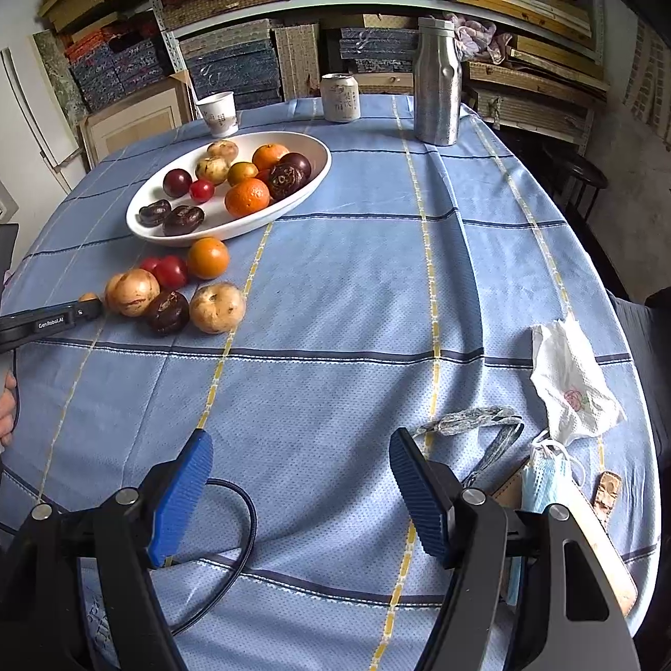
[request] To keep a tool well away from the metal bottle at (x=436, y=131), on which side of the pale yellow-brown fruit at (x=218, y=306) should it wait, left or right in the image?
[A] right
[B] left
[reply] B
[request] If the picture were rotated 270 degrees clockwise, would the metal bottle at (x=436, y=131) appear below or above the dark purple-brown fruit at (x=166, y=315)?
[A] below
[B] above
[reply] B
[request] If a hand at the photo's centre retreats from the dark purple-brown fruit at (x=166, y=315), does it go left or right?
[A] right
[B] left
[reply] A
